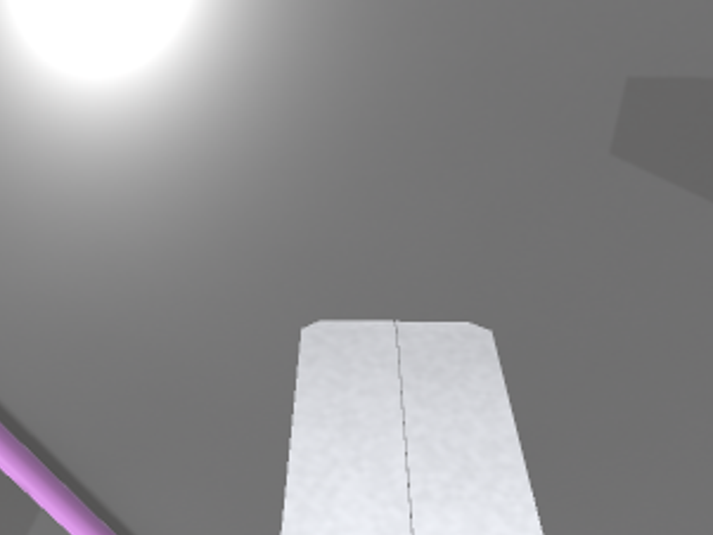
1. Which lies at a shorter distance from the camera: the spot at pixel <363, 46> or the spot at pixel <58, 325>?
the spot at pixel <363, 46>
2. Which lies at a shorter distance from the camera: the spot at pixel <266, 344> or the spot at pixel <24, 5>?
the spot at pixel <24, 5>
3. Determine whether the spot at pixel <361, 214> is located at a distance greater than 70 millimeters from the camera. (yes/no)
yes
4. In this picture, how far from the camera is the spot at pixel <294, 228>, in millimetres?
around 149 millimeters
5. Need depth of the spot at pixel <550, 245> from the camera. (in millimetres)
around 152 millimeters
